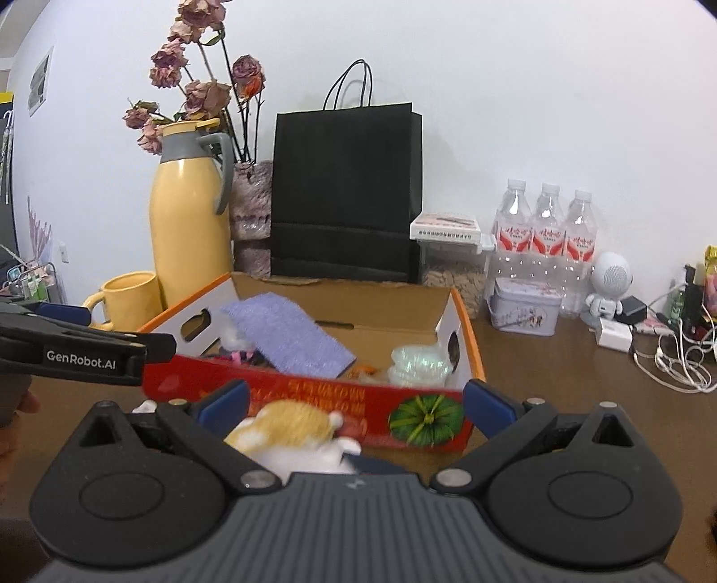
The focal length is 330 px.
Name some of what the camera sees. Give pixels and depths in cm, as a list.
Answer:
- black paper bag [345,192]: 51.9 cm
- yellow thermos jug [188,228]: 45.6 cm
- tin [524,309]: 45.3 cm
- iridescent ball [419,361]: 29.3 cm
- purple cloth [291,337]: 36.6 cm

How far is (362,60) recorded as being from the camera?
49.2 cm

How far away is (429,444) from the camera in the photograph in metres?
0.252

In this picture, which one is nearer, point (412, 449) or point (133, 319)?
point (412, 449)

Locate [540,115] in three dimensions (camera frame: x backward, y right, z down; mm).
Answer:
(-457, 321, -324)

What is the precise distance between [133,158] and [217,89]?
597 mm

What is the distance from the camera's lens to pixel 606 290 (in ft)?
1.519

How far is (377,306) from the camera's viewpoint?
0.459 metres

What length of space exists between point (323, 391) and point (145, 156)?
945mm

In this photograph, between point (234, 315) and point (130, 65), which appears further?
point (130, 65)

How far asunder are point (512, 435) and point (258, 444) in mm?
160

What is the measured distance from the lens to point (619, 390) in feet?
1.023

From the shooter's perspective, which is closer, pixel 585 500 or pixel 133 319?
pixel 585 500

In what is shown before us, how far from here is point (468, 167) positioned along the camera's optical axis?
1.767 ft

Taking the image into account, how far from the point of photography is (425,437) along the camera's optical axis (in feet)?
0.819

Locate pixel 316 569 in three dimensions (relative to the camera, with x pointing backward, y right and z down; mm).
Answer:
(-35, -6, 37)

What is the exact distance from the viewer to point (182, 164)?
435 millimetres

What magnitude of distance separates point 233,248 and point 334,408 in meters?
0.470
